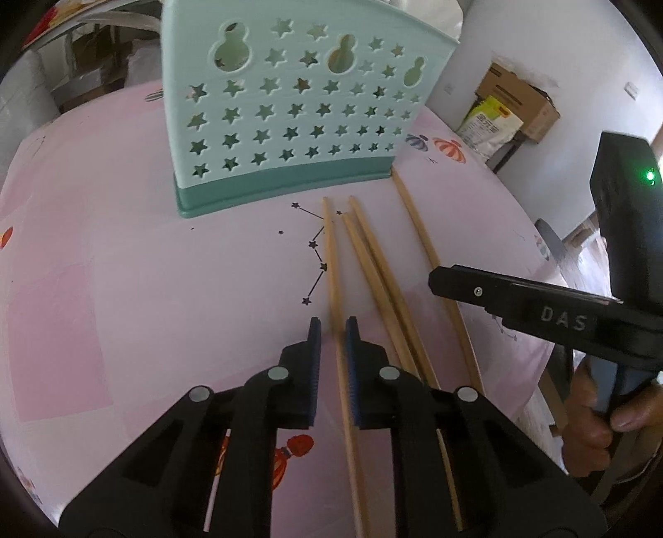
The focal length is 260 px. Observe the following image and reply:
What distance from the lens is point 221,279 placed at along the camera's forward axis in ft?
0.43

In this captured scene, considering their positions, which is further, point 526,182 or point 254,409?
point 526,182

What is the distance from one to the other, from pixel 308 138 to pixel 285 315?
4.25 inches

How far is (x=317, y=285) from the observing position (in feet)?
0.48

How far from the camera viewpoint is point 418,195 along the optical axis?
0.22 meters

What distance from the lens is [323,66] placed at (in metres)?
0.10

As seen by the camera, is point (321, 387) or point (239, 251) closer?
point (321, 387)

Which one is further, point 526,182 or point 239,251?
point 526,182

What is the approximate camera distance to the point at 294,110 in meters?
0.12

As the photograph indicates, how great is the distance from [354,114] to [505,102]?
157.8cm

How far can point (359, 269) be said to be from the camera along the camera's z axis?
0.16m

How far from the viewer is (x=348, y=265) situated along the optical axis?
0.521 feet

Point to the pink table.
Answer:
[104, 290]

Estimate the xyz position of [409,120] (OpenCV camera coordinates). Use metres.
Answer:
(0.061, -0.114, 0.172)

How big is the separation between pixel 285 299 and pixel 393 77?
153 mm

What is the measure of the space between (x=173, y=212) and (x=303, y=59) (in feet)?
0.40

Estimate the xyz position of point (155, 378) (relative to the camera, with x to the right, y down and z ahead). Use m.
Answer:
(-0.086, 0.055, 0.092)

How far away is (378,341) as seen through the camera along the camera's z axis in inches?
5.39
